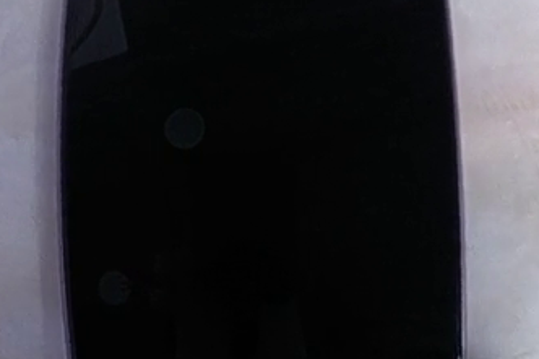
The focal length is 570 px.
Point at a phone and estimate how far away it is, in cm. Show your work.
Pixel: (260, 169)
Edge pixels: (65, 240), (460, 238)
Apparent span = √((460 − 65)² + (240 − 238)²) = 395 px
Actual span ≈ 7.3 cm
Distance from the camera = focal length × actual span / apparent span = 570 × 7.3 / 395 = 10.5 cm
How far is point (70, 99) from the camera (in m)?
0.098
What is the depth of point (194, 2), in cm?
10.1
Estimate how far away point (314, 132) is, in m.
0.102
